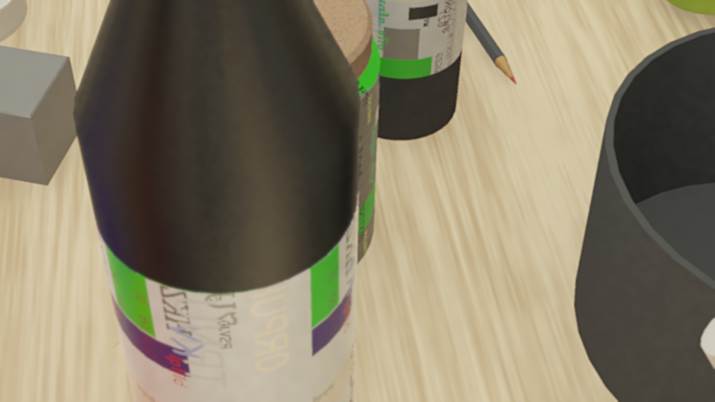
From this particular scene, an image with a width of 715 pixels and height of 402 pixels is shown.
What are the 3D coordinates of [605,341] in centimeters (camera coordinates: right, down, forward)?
(9.8, 5.6, 45.9)

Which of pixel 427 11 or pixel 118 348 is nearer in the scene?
pixel 118 348

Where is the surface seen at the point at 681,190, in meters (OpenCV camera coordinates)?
(0.152, -0.005, 0.544)

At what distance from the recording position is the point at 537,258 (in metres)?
0.519

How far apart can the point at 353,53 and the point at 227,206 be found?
15.5 cm

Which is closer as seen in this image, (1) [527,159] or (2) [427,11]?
(2) [427,11]

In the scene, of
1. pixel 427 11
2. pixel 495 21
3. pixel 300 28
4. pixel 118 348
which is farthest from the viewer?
pixel 495 21

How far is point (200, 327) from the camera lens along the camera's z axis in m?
0.320

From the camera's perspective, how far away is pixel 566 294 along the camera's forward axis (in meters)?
0.504

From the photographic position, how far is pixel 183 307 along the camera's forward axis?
0.315 m

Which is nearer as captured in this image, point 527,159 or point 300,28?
point 300,28

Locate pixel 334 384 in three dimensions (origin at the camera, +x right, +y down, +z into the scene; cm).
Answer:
(-0.7, 5.8, 36.8)

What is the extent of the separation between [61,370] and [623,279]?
227 mm

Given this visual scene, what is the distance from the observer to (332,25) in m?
0.437

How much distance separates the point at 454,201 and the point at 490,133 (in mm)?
51

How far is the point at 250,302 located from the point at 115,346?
18.6cm

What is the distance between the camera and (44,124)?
0.529 m

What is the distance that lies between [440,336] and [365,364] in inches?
1.39

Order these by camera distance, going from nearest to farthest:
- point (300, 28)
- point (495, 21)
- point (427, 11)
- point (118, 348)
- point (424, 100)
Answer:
point (300, 28) → point (118, 348) → point (427, 11) → point (424, 100) → point (495, 21)

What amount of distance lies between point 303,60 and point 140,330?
10.1 centimetres

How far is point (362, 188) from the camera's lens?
18.74 inches

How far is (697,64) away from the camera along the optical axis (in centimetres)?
49.0

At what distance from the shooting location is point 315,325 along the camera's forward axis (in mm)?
335
